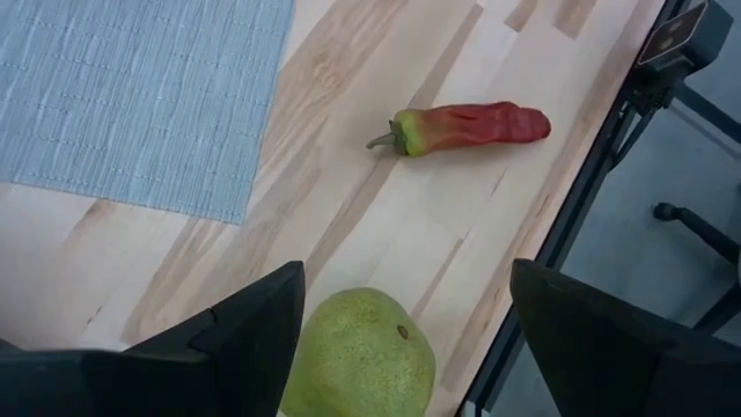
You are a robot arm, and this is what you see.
Q1. Distance of the green pear from the gripper fingertips?
A1. Distance is 9.8 cm.

Q2. Distance of the red pepper from the gripper fingertips?
A2. Distance is 17.4 cm.

